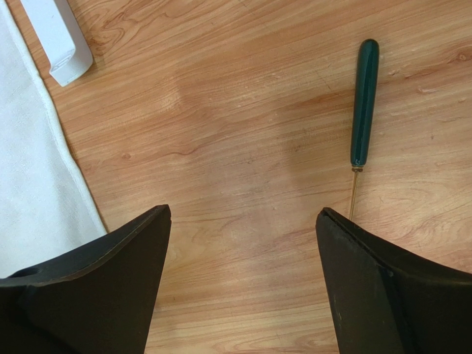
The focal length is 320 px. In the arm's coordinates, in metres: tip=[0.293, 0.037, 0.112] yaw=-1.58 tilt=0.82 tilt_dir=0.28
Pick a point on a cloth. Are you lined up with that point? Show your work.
Cloth: at (16, 214)
Where the gripper would land if lowered vertically: (281, 185)
Offset right in the picture: about -0.283 m
Offset up in the picture: about -0.041 m
Picture right, in the arm's axes = (cos(yaw), sin(yaw)) = (cos(-1.58), sin(-1.58)) = (-0.009, -1.000)
Picture up, in the arm's axes = (-sin(yaw), cos(yaw)) = (1.000, -0.009)
Move = offset right * picture right + offset up * picture up = -0.283 * (-0.009, -1.000) + (-0.041) * (1.000, -0.009) = (-0.038, 0.283) m
Target = tip + move = (0.293, 0.037) + (-0.038, 0.283) = (0.255, 0.320) m
Length of the move = sqrt((-0.038)^2 + 0.283^2) = 0.286 m
Lined up (within 0.02 m)? 0.286 >= 0.02, so no
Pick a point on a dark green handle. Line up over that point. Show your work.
Dark green handle: at (370, 52)
Where the gripper would land if lowered vertically: (281, 185)
Offset right in the picture: about 0.060 m
Offset up in the picture: about 0.090 m
Picture right, in the arm's axes = (cos(yaw), sin(yaw)) = (cos(-1.58), sin(-1.58)) = (-0.009, -1.000)
Picture up, in the arm's axes = (-sin(yaw), cos(yaw)) = (1.000, -0.009)
Move = offset right * picture right + offset up * picture up = 0.060 * (-0.009, -1.000) + 0.090 * (1.000, -0.009) = (0.089, -0.061) m
Target = tip + move = (0.293, 0.037) + (0.089, -0.061) = (0.382, -0.024) m
Length of the move = sqrt(0.089^2 + (-0.061)^2) = 0.108 m
Lined up before moving (within 0.02 m)? 0.108 >= 0.02, so no
